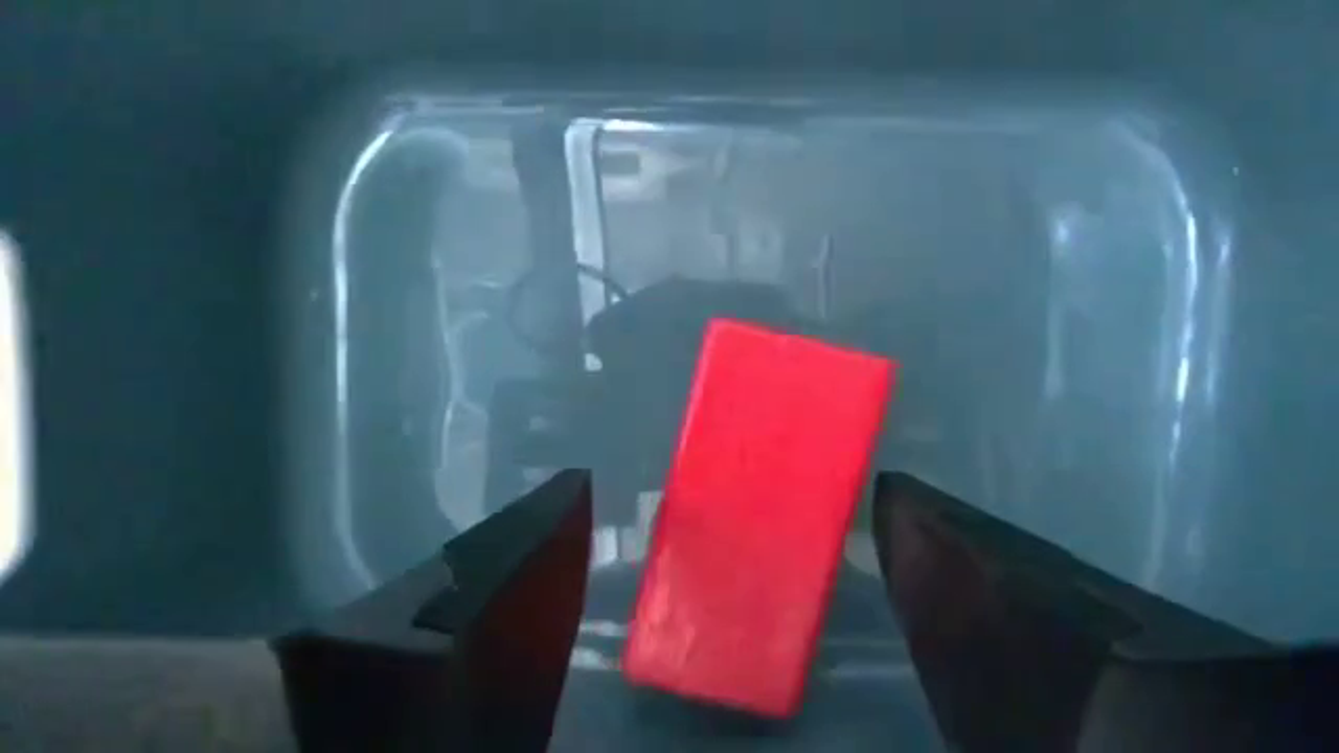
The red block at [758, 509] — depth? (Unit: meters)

~0.110 m

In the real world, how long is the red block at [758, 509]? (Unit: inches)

~2.5 in

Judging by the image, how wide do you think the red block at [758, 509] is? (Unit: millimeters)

~31 mm

